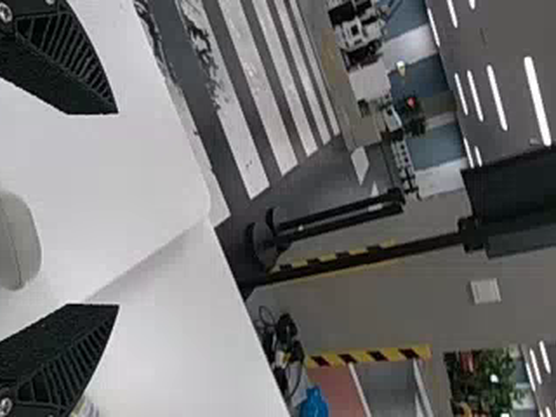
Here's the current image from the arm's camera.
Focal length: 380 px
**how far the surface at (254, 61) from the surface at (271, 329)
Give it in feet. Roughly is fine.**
7 ft

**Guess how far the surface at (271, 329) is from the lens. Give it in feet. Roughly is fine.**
7 ft

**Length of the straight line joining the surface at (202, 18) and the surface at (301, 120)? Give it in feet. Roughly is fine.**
6 ft

